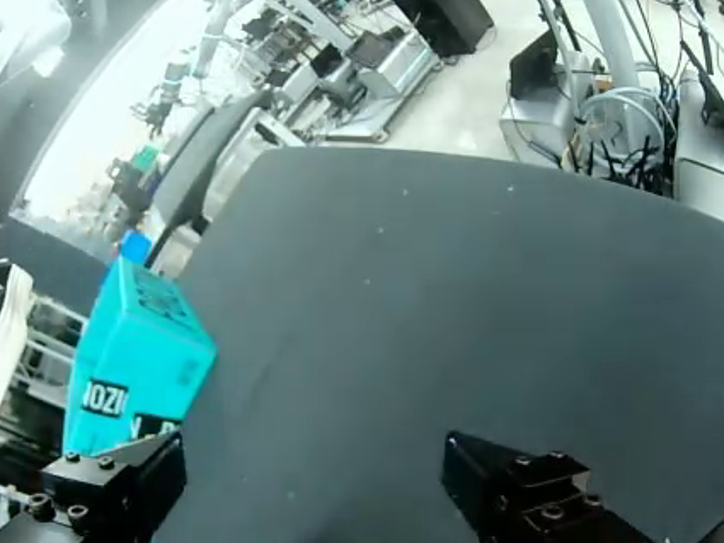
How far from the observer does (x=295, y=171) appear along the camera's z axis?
62.5 centimetres

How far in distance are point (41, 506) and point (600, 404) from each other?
256 millimetres

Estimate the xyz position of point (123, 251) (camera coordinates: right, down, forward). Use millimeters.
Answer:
(-1031, -118, 1325)

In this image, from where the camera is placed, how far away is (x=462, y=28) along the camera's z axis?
5.805 feet

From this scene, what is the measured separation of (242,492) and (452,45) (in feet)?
7.889

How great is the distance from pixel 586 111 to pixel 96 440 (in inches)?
50.39

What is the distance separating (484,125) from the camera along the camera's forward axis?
1501mm

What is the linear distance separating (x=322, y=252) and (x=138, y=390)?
1.053 feet

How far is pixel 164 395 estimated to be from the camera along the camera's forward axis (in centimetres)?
43.8

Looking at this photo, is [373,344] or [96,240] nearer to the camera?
[373,344]

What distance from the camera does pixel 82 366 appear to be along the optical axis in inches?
24.33

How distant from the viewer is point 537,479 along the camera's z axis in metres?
0.064

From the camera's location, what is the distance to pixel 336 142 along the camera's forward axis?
225.9 cm

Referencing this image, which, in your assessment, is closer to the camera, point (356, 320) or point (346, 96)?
point (356, 320)

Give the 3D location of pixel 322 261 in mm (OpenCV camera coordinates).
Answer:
(-46, -12, 429)

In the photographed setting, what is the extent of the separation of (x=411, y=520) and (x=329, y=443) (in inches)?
4.23

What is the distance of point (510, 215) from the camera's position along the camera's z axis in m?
0.292

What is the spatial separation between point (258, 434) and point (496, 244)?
1.006 ft

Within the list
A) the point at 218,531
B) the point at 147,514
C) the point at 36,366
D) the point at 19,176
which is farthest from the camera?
the point at 19,176

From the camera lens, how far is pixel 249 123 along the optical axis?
51.91 inches

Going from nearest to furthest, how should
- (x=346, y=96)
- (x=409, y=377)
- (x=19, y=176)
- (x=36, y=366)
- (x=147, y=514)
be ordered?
(x=147, y=514) → (x=409, y=377) → (x=346, y=96) → (x=36, y=366) → (x=19, y=176)

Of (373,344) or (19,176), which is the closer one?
(373,344)

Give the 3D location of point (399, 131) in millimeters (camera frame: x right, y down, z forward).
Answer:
(224, -777, 1895)
